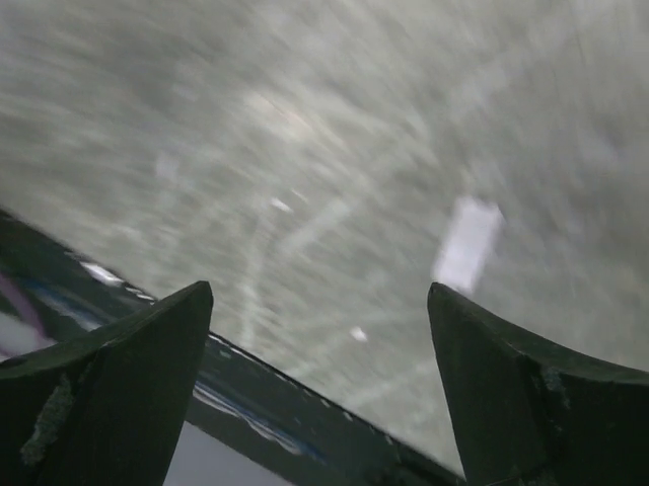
Give the depth of pixel 493,251 relative to the camera. (in millimeters)
Answer: 232
Would you say pixel 365,241 sits under 380 mm away from the camera?
Answer: Yes.
How far is pixel 408,463 from pixel 541,440, in millimeters?
Answer: 290
i need the depth for pixel 581,233
(in millimeters)
Answer: 214
camera-to-pixel 297,280 minus camera-to-pixel 106,463, in millimeters?
Answer: 199
Work out how far pixel 297,280 is from pixel 365,241. (in millimeters)
Answer: 60
